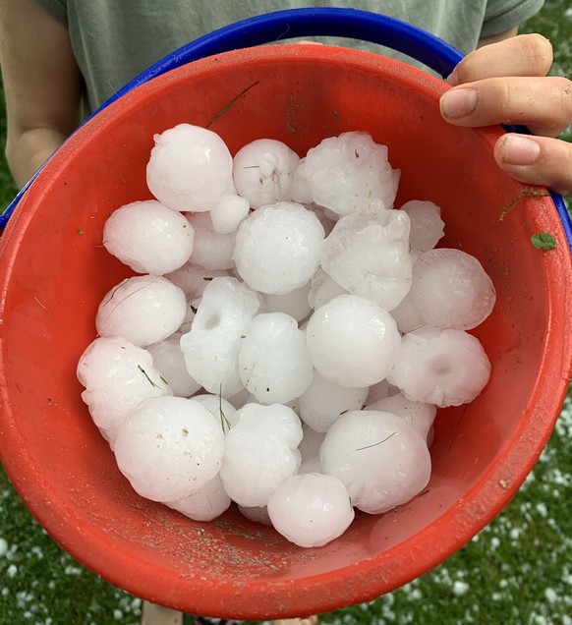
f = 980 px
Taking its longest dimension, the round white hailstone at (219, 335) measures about 1.7 inches.
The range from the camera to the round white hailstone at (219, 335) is 14.2 inches.
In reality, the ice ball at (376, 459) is 1.5 inches wide.
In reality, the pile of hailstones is 5.8 inches wide.
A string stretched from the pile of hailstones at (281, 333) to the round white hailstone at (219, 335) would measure 0.9 inches.
